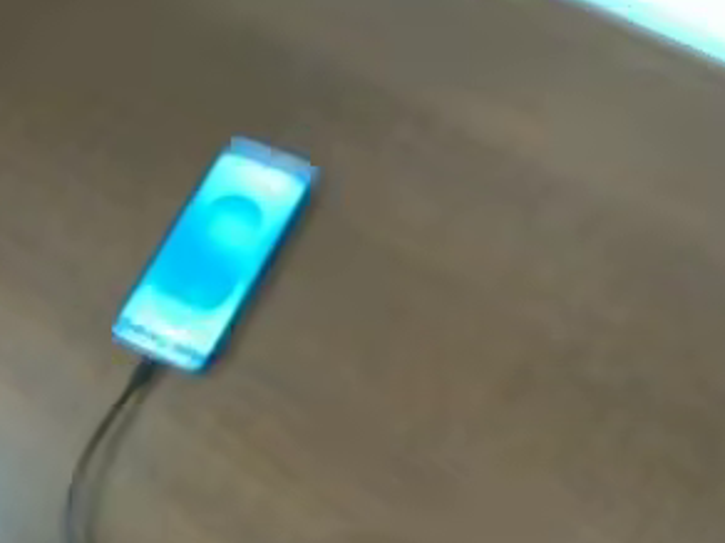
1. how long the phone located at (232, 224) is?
~0.172m.
